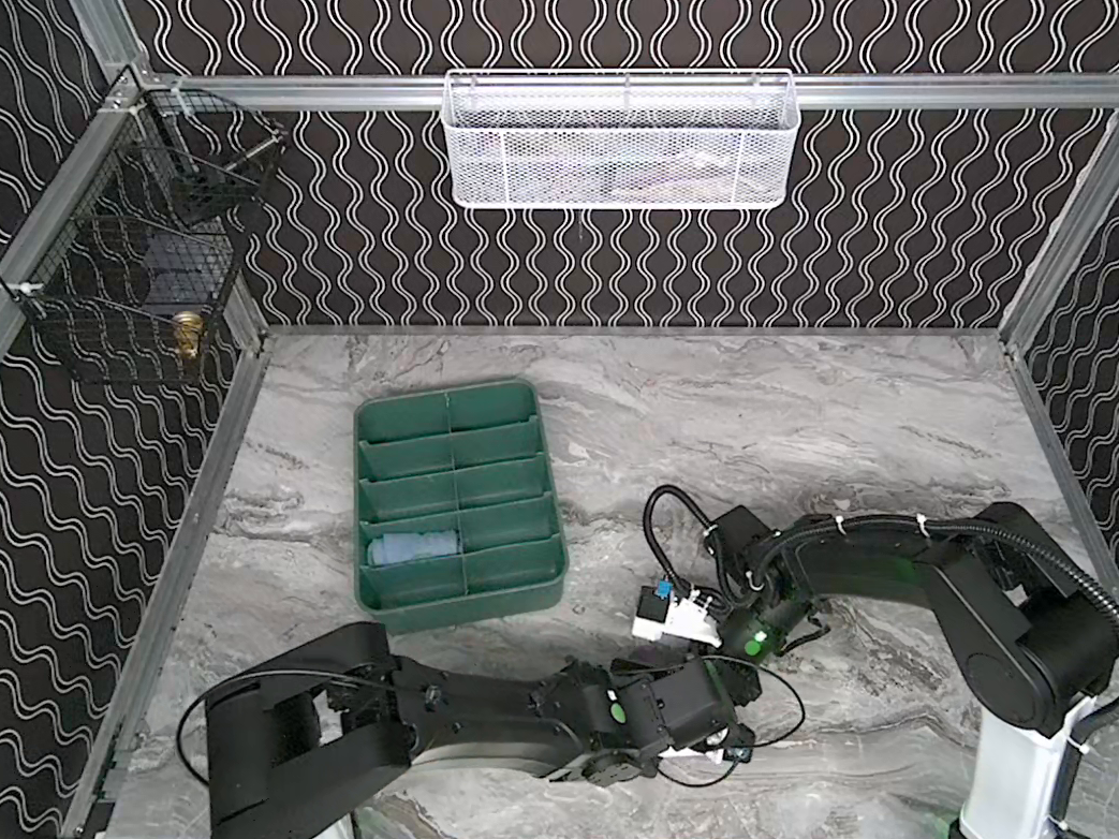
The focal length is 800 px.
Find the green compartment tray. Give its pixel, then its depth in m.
(471, 459), 1.024 m
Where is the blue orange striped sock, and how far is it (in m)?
(405, 544), 0.947 m
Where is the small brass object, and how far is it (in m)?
(186, 325), 0.831 m
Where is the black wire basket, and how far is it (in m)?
(141, 263), 0.939 m
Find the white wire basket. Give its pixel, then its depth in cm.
(637, 141), 104.0 cm
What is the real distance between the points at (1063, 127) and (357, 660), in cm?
102.9
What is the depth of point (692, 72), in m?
0.965
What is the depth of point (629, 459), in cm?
108.1
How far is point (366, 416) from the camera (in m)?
1.023
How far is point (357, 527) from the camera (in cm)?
93.1
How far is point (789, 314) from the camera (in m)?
1.252
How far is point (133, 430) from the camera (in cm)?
96.6
